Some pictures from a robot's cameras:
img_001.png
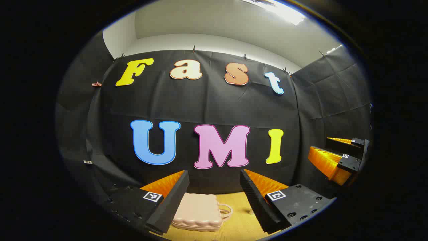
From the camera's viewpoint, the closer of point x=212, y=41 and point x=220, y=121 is point x=220, y=121.
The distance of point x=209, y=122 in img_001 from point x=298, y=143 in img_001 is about 83 centimetres.
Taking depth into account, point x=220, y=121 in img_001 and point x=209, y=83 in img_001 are 31 centimetres apart.
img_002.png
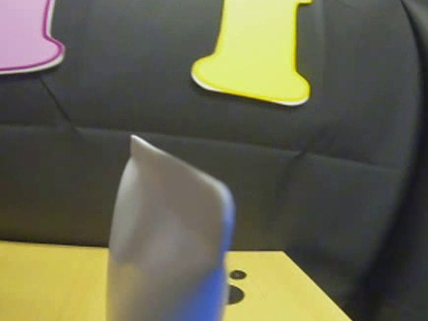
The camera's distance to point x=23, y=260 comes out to 33 centimetres.
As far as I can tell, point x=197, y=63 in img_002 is 38 centimetres from the camera.
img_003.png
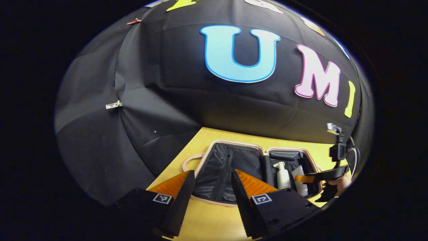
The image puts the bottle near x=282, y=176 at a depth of 28 centimetres.
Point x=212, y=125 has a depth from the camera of 65 centimetres.
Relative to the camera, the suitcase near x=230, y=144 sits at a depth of 47 centimetres.
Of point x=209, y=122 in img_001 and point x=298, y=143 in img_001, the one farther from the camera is point x=298, y=143 in img_001.
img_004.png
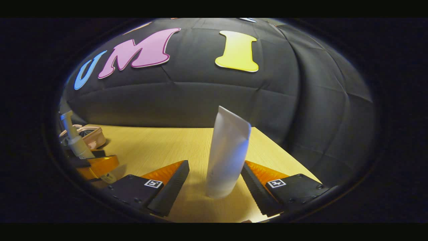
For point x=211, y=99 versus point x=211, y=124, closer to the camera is point x=211, y=99.
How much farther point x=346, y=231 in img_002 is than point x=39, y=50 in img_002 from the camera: 27 centimetres.
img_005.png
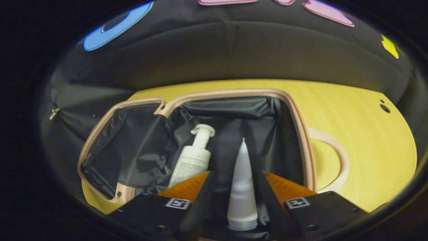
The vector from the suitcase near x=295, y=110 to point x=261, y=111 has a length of 7 centimetres.
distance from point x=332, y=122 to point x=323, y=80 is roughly 22 centimetres
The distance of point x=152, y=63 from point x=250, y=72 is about 34 centimetres.
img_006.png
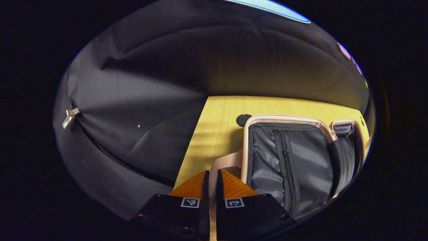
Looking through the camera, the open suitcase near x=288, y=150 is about 17 centimetres away.
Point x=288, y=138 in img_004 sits 54 centimetres from the camera.
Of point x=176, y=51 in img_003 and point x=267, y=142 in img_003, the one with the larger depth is point x=267, y=142 in img_003.
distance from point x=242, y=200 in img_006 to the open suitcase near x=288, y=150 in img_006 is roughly 17 centimetres
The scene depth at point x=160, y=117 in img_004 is 38 centimetres.
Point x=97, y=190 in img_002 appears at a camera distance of 40 centimetres.
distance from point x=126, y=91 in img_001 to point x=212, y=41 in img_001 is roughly 190 centimetres
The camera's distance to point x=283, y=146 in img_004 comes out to 57 centimetres.
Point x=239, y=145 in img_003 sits 47 centimetres from the camera.
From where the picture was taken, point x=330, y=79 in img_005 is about 26 centimetres away.
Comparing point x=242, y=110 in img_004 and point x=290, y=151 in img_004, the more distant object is point x=290, y=151 in img_004.
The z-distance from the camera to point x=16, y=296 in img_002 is 25 centimetres.
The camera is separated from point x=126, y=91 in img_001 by 56 centimetres.
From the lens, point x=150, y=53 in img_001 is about 65 centimetres away.
